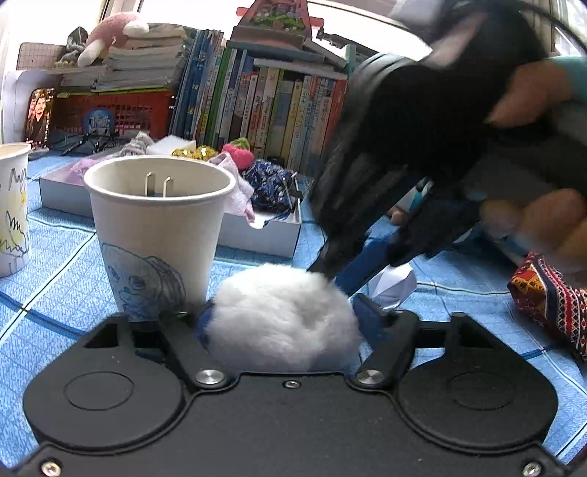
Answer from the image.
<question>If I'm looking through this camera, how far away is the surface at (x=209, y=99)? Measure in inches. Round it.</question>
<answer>Around 20 inches.</answer>
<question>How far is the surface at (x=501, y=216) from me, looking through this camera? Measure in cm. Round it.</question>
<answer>Around 9 centimeters.</answer>
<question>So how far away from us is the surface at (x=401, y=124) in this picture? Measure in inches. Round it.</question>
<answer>Around 3 inches.</answer>
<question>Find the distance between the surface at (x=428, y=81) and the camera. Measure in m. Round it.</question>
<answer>Around 0.08 meters.</answer>
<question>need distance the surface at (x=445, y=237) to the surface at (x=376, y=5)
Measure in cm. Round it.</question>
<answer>Around 78 centimeters.</answer>
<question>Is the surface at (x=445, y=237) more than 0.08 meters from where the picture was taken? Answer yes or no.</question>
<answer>Yes.</answer>
